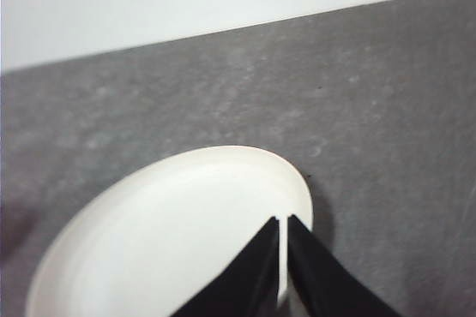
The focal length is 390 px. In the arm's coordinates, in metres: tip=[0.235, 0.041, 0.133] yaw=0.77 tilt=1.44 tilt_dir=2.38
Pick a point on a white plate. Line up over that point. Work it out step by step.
White plate: pixel (163, 240)
Where the gripper would land: below the image
Offset right in the image: about -0.131 m
Offset up in the image: about 0.134 m
Image right, in the arm's axes = (cos(yaw), sin(yaw)) = (cos(0.77), sin(0.77)) = (0.718, 0.696)
Image up, in the arm's axes = (-sin(yaw), cos(yaw)) = (-0.696, 0.718)
Move = offset right * image right + offset up * image up = -0.131 * (0.718, 0.696) + 0.134 * (-0.696, 0.718) = (-0.187, 0.005) m
New position = tip + move = (0.235, 0.041) + (-0.187, 0.005) = (0.048, 0.046) m
Distance to move = sqrt((-0.187)^2 + 0.005^2) = 0.187 m
Lined up before the move (within 0.02 m)? 0.187 >= 0.02, so no
